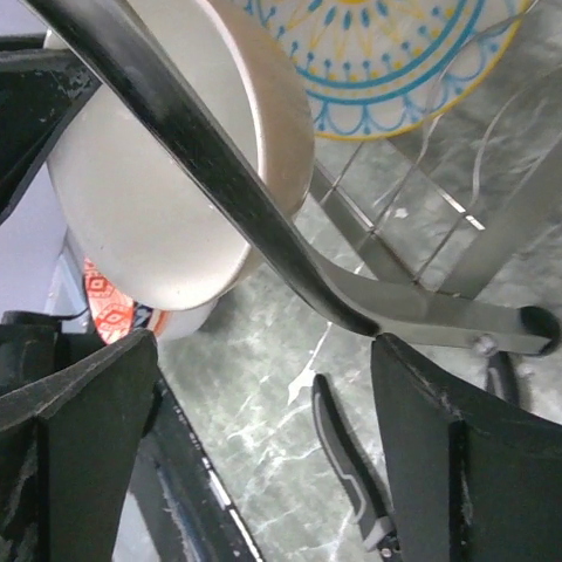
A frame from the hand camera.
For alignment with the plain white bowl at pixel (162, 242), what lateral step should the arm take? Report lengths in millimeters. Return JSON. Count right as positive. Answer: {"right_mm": -39}
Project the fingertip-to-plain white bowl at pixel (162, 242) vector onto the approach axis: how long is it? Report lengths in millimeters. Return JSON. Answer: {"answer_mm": 49}
